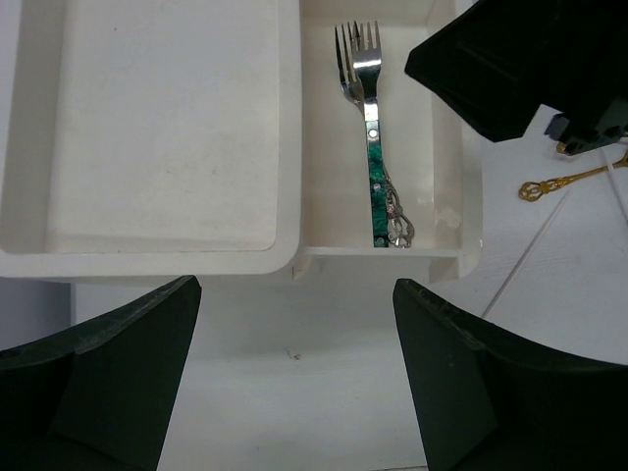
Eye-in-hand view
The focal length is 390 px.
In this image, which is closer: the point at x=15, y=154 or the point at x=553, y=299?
the point at x=15, y=154
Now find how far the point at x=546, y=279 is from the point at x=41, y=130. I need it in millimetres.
530 millimeters
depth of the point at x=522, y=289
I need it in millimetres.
465 millimeters
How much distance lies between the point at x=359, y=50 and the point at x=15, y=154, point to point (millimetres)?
276 millimeters
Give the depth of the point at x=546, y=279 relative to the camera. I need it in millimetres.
464 millimeters
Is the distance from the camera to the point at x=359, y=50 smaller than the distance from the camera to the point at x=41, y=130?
no
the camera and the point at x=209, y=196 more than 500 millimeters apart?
no
